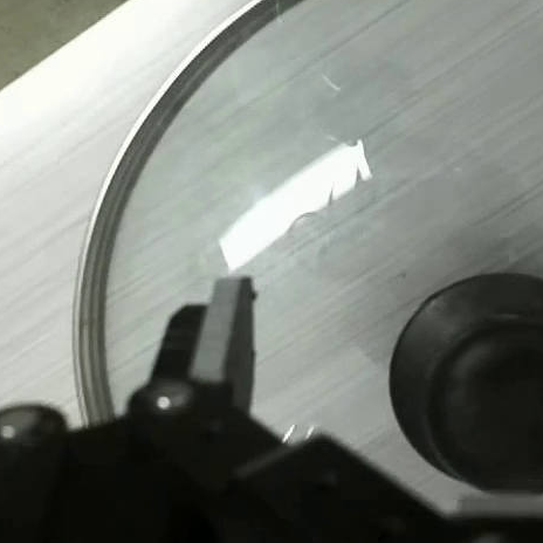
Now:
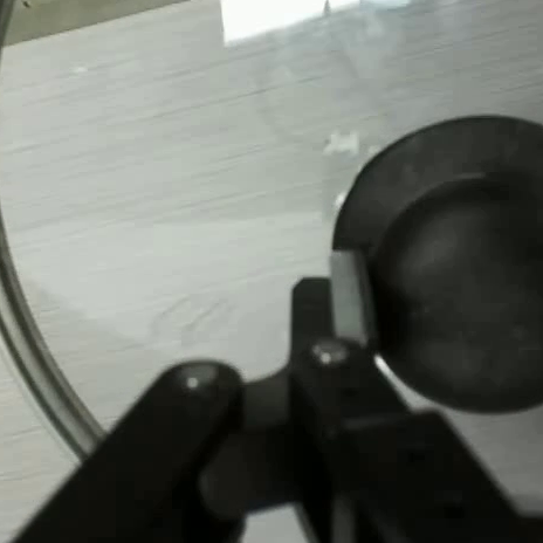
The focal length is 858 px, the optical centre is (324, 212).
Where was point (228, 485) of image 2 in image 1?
on the gripper
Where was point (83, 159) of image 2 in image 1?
[173, 203]
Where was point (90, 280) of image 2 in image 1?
hidden
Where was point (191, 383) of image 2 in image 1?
on the gripper
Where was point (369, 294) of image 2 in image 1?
on the gripper
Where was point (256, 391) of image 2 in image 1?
on the gripper
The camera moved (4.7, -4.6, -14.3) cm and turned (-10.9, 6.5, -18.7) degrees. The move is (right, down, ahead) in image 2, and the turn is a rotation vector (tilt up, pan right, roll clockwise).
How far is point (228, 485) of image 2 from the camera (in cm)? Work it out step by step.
In image 1: it moves with the camera, so can't triangulate
Depth by eye: about 11.4 cm
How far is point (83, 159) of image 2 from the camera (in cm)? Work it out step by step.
In image 1: (173, 203)
Lens distortion: small
Without the rotation = (173, 203) rotated by (10.9, -6.5, 18.7) degrees = (105, -30)
Disparity in y = -30 - 159 = -189 px
Pixels from centre = -30 - 212 = -242 px
Depth = (focal length * move down - pixels from centre * move ahead) / disparity = (858 * (-4.6) - (-242) * (-14.3)) / (-189) = (-3946.8 - 3460.6) / (-189) = -7407.4 / (-189) = 39.2 cm
